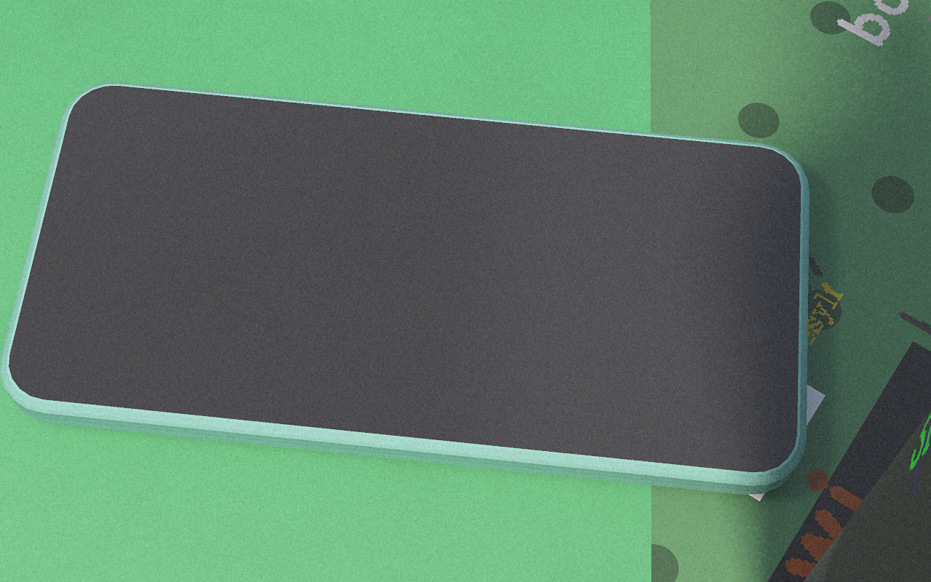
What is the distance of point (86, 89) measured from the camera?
12.56 inches

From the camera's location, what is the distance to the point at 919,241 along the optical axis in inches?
12.37

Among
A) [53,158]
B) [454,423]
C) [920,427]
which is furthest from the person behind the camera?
[53,158]

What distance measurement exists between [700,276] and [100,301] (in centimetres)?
11.2

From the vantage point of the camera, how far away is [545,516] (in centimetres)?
28.8

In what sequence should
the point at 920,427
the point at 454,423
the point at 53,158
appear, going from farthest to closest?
1. the point at 53,158
2. the point at 454,423
3. the point at 920,427

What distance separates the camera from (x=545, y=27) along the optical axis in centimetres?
33.5

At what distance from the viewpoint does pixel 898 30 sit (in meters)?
0.336

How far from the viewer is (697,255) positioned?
303 millimetres

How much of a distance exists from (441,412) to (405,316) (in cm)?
2.0

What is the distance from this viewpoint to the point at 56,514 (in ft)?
0.944

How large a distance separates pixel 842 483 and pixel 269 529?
4.12 inches

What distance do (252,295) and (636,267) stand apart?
2.84 inches

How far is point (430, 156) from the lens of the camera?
311 millimetres

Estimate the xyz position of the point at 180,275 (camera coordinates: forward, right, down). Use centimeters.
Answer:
(30.0, -5.3, -0.3)

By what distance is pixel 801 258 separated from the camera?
0.303 meters

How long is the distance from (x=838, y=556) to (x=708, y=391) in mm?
60

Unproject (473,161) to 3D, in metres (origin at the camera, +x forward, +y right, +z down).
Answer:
(0.311, 0.002, -0.025)

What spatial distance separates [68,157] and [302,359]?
0.208ft

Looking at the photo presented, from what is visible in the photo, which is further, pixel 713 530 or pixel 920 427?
pixel 713 530

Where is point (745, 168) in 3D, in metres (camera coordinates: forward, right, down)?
(0.311, 0.055, -0.024)
